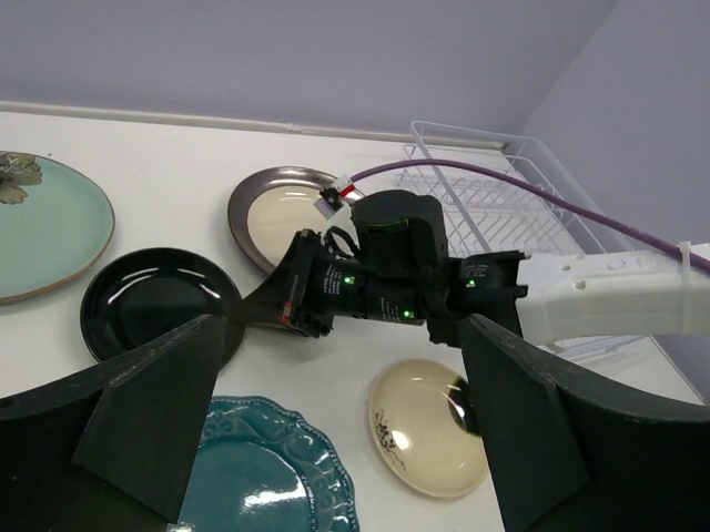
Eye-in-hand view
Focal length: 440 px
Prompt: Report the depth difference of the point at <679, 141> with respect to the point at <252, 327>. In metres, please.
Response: 0.264

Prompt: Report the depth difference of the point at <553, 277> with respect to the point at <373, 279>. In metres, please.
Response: -0.060

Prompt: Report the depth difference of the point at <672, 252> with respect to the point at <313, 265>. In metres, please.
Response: -0.106

